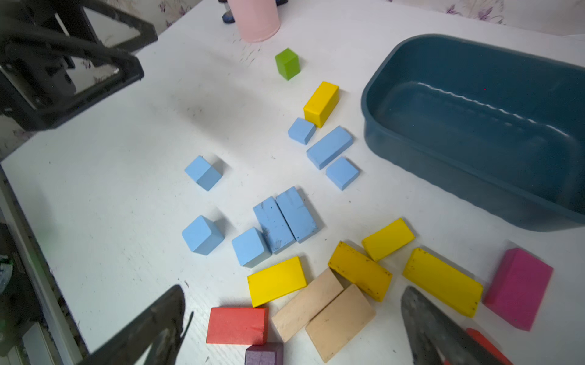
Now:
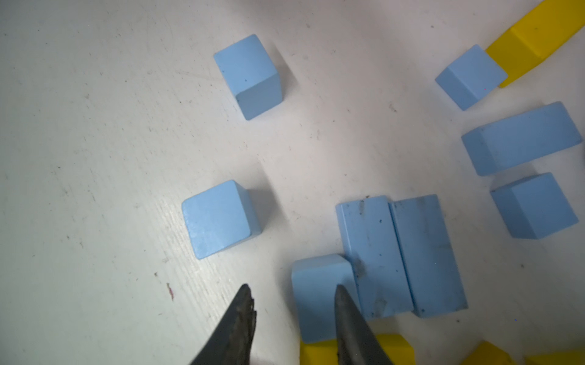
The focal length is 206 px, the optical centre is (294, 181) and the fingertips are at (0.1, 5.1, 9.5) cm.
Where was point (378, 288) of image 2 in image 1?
[276, 236]
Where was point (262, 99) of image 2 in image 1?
[210, 179]
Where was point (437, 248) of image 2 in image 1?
[299, 208]
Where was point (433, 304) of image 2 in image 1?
[302, 232]
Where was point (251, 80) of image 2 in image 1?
[201, 173]
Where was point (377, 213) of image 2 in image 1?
[269, 204]
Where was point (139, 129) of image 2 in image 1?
[158, 216]
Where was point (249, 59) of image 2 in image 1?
[199, 165]
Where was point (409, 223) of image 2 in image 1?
[284, 202]
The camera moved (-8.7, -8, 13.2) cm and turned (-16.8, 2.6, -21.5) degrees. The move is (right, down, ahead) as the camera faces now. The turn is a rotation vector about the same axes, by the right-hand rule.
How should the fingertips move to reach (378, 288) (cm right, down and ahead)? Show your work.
In image 1: (276, 236)
Lens distortion: small
Without the rotation = (276, 236) rotated by (16.8, -2.6, 21.5) degrees = (260, 164)
Shift in y = 164 - 288 = -124 px
Pixels from centre = 164 - 181 = -17 px
Depth = (focal length * move down - pixels from centre * move ahead) / shift = (206 * (-8) - (-17) * 13.2) / (-124) = (-1648 - (-224.4)) / (-124) = -1423.6 / (-124) = 11.5 cm
Right of the camera: about 4.7 cm
Down from the camera: about 5.6 cm
Offset = (right, down, depth) - fingertips = (4.7, 5.6, 11.5) - (0.1, 5.1, 9.5) = (4.6, 0.5, 2.0) cm
Is that point where the fingertips would close? no
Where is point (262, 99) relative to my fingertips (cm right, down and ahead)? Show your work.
In image 1: (210, 179)
Lens distortion: small
Without the rotation = (210, 179) rotated by (16.8, -2.6, 21.5) degrees = (212, 81)
Shift in x = 212 - 262 = -50 px
Pixels from centre = 212 - 294 = -82 px
Depth = (focal length * move right - pixels from centre * move ahead) / shift = (206 * (-8.7) - (-82) * 13.2) / (-50) = (-1792.2 - (-1082.4)) / (-50) = -709.8 / (-50) = 14.2 cm
Right of the camera: about -2.2 cm
Down from the camera: about -5.3 cm
Offset = (right, down, depth) - fingertips = (-2.2, -5.3, 14.2) - (0.1, 5.1, 9.5) = (-2.3, -10.4, 4.7) cm
Is that point where the fingertips would close? no
